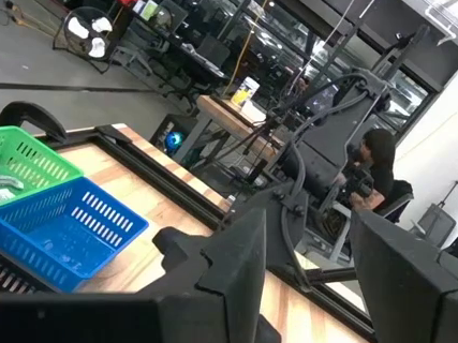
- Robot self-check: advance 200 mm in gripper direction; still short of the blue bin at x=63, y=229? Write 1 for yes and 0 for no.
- 1
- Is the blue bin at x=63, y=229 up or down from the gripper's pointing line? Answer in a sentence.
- To aim directly at the blue bin at x=63, y=229, the end effector must shift, in its own frame, down.
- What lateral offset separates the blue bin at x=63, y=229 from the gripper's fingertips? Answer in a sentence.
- Seen from the wrist camera, the blue bin at x=63, y=229 is offset from the fingertips by 0.286 m to the left.
